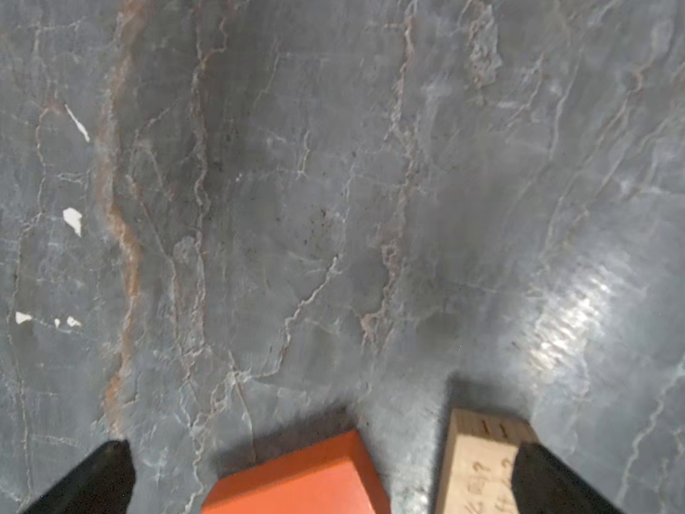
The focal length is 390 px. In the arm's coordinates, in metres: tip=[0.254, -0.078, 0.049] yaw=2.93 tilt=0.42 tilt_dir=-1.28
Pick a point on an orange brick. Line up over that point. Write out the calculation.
Orange brick: pixel (297, 512)
Where the gripper would land: (358, 380)
Gap right in the picture ≈ -0.018 m
Gap up in the picture ≈ -0.039 m
Picture right, in the arm's axes = (cos(yaw), sin(yaw)) = (cos(2.93), sin(2.93)) = (-0.978, 0.210)
Picture up, in the arm's axes = (-sin(yaw), cos(yaw)) = (-0.210, -0.978)
Move = gap right × picture right + gap up × picture up = -0.018 × (-0.978, 0.210) + (-0.039) × (-0.210, -0.978) = (0.026, 0.034) m
Goal = tip + move = (0.254, -0.078) + (0.026, 0.034) = (0.280, -0.044) m
Distance to move = √(0.026² + 0.034²) = 0.043 m
Lined up already (within 0.02 m)? 0.043 ≥ 0.02, so no
